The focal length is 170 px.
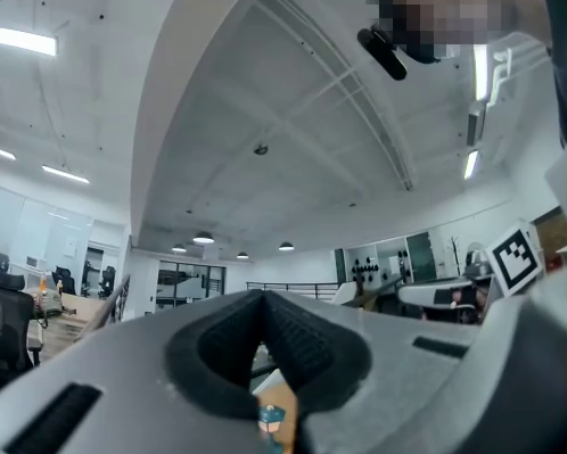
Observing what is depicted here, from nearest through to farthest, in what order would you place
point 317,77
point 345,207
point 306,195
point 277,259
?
point 317,77 → point 306,195 → point 345,207 → point 277,259

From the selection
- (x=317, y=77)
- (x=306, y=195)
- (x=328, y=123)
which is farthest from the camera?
(x=306, y=195)

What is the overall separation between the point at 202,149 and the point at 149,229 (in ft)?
16.91

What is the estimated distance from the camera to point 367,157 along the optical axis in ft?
11.06

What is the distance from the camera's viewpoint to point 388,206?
5.07 metres

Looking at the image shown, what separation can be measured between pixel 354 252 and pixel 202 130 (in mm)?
7091

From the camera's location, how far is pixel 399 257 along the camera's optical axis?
6236mm

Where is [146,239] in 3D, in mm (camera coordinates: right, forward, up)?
(-5425, 5639, -651)

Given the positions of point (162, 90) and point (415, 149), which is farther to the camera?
point (415, 149)

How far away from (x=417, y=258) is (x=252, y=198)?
641.1 centimetres

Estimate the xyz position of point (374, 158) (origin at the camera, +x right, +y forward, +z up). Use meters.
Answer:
(2.018, 3.399, 1.441)

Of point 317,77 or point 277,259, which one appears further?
point 277,259

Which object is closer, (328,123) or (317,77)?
(317,77)

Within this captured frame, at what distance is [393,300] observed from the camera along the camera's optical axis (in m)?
0.88

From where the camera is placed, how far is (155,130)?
84.6 centimetres

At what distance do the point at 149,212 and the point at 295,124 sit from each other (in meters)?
5.61

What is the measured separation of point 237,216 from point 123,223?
3.58 m

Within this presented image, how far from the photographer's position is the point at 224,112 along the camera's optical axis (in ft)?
6.96

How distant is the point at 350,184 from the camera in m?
4.39

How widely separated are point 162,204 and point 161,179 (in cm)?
147.4

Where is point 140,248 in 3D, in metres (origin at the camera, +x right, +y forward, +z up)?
(-5.531, 5.432, -1.016)

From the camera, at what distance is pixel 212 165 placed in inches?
128.44

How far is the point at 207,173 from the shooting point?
3.50m
